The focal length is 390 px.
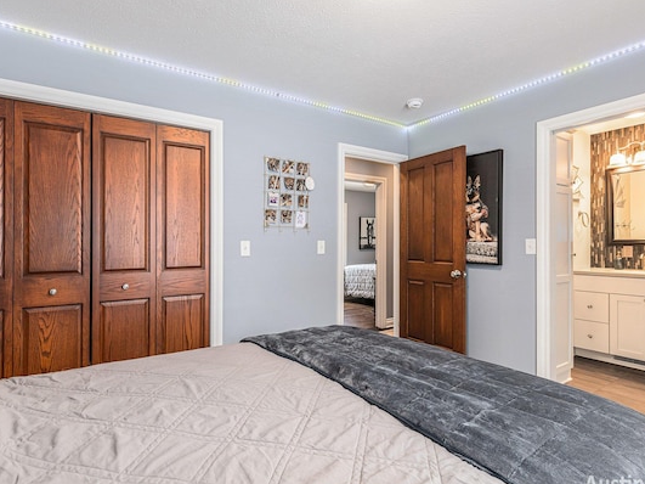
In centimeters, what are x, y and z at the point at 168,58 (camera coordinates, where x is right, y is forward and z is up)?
(-103, 257, 122)

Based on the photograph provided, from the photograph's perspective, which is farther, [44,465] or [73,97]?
[73,97]

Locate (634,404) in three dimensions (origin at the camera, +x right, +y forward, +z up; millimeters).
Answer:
(2293, 2878, -1194)

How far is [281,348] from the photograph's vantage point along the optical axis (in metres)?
1.65

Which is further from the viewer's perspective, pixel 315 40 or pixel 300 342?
pixel 315 40

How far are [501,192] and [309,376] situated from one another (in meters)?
2.52

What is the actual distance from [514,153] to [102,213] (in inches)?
120

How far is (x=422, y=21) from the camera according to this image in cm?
212

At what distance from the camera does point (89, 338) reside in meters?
2.38

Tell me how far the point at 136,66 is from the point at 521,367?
3523mm

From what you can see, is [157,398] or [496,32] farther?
[496,32]

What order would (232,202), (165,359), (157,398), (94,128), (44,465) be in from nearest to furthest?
(44,465), (157,398), (165,359), (94,128), (232,202)

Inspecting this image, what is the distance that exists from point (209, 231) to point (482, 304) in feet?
7.60

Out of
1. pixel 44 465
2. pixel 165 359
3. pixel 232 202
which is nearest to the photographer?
pixel 44 465

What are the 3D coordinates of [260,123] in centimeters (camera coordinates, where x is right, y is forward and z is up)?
(-49, 307, 94)

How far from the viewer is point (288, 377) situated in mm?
1301

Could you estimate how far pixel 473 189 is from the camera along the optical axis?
338cm

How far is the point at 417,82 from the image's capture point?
2.92 m

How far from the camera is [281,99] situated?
3174mm

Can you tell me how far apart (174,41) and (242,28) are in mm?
467

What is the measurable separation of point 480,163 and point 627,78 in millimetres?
1068

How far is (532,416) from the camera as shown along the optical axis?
0.96m

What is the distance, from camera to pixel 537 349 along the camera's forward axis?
9.53 ft
